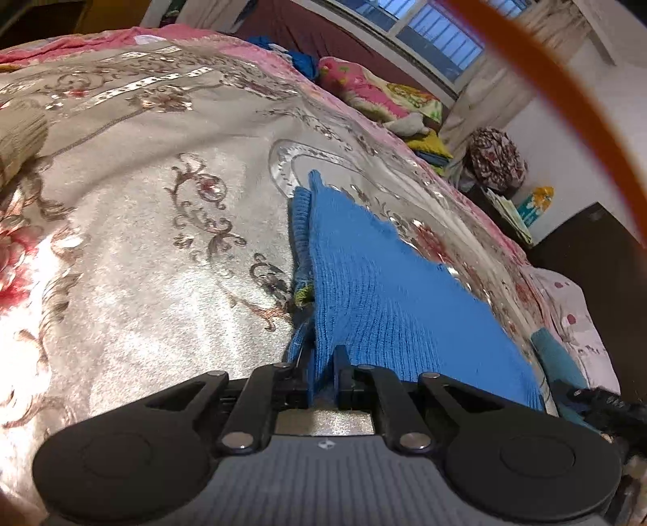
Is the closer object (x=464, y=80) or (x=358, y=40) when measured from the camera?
(x=358, y=40)

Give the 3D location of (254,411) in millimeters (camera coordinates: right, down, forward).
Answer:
(-18, 34, 72)

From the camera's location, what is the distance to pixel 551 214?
5.061 ft

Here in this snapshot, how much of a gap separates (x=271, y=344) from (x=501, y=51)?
2.549 metres

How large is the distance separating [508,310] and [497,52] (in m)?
2.154

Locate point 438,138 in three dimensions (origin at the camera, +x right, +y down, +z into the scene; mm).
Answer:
(722, -921, 1701)

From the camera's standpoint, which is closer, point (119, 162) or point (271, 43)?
point (119, 162)

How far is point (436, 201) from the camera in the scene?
673 mm

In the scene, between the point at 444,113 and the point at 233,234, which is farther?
the point at 444,113

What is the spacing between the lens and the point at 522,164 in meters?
1.624

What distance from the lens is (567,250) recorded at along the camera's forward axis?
1.235 meters

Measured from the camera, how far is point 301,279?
0.199m

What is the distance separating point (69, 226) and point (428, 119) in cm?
192.7

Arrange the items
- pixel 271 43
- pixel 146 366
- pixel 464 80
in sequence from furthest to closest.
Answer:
pixel 464 80 > pixel 271 43 > pixel 146 366

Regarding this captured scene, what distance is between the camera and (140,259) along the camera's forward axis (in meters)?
0.149

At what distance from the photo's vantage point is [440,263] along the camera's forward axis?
0.457 meters

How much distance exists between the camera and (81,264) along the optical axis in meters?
0.124

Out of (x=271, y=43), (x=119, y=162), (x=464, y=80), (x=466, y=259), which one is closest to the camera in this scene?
(x=119, y=162)

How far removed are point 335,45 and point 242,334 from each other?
2084 mm

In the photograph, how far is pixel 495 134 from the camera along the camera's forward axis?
1.641 m

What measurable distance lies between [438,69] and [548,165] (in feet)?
3.575

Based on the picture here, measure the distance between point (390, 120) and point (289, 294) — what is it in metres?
1.562

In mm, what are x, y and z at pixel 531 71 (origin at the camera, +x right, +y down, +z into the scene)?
(1548, -1580, 1456)
